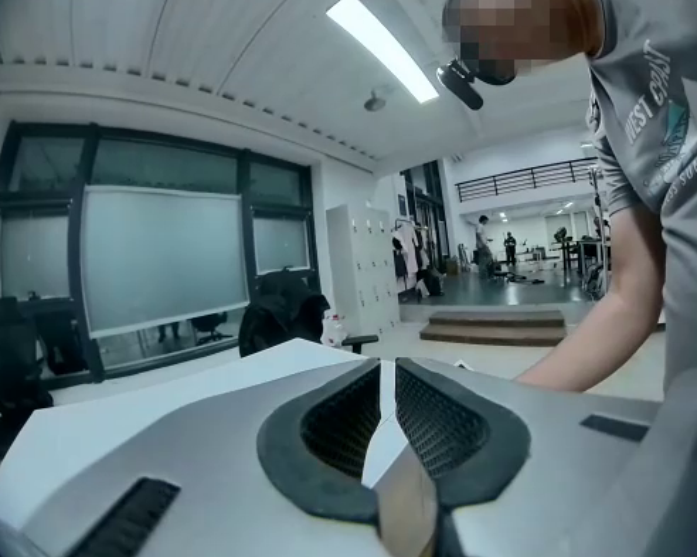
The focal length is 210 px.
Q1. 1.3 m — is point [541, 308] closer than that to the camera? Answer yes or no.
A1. No.

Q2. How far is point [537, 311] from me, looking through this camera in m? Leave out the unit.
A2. 2.22

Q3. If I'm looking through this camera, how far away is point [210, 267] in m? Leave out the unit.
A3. 2.22

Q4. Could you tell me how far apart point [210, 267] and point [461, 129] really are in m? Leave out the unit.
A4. 3.76

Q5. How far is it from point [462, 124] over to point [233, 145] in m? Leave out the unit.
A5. 3.05

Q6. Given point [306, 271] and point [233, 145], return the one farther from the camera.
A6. point [306, 271]

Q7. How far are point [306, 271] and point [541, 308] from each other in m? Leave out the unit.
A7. 3.33

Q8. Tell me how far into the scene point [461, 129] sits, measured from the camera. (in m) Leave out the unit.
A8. 2.41

